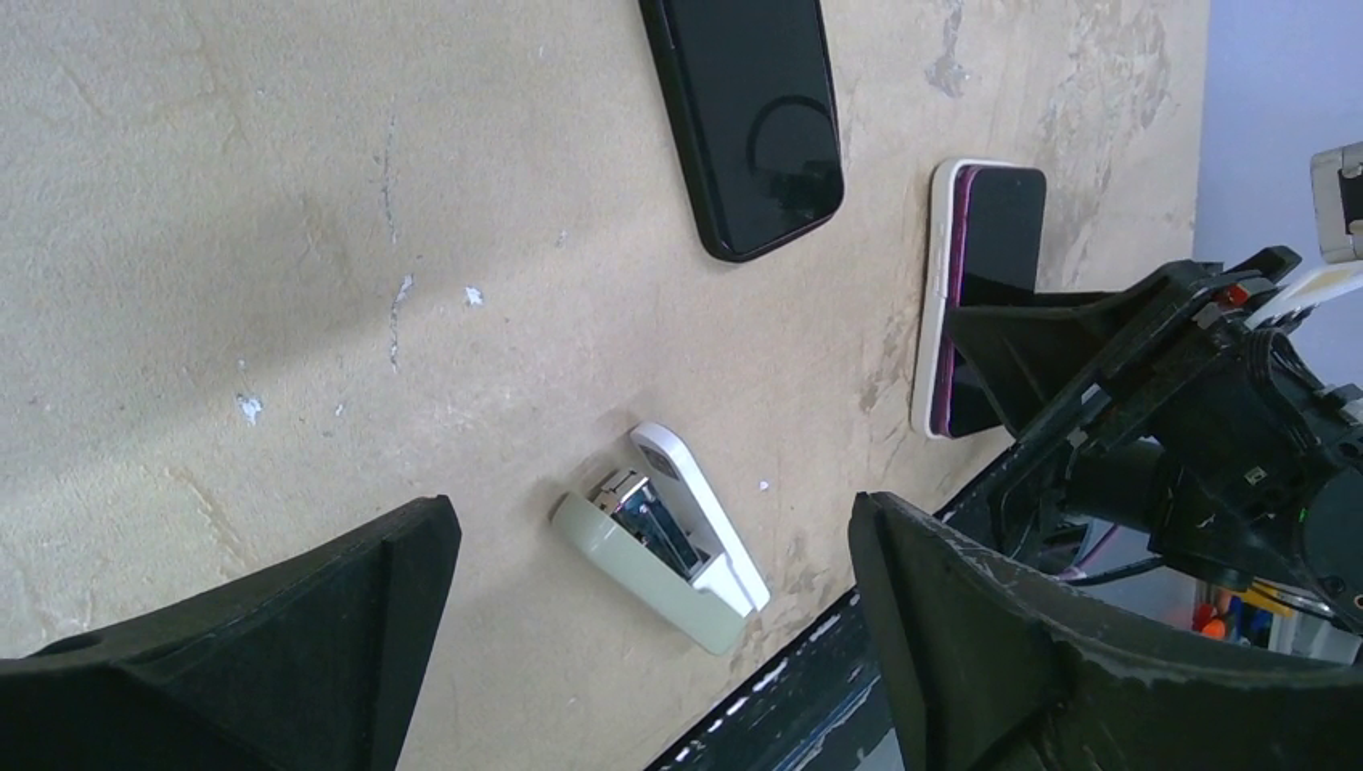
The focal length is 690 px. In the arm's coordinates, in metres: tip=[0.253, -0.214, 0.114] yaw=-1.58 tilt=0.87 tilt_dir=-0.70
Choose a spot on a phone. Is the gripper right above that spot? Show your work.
Phone: at (740, 52)
Spot straight below the gripper: (474, 414)
Offset right in the image ~ 0.100 m
Offset up in the image ~ 0.126 m
Image right, in the arm's axes = (cos(yaw), sin(yaw)) = (cos(-1.58), sin(-1.58)) = (-0.009, -1.000)
Image up, in the arm's axes = (-sin(yaw), cos(yaw)) = (1.000, -0.009)
Move = offset right * image right + offset up * image up = 0.100 * (-0.009, -1.000) + 0.126 * (1.000, -0.009) = (0.125, -0.101) m
New position = tip + move = (0.253, -0.214) + (0.125, -0.101) = (0.378, -0.315) m
Length of the move = sqrt(0.125**2 + (-0.101)**2) = 0.161 m
Lined up (within 0.02 m)? 0.161 >= 0.02, so no
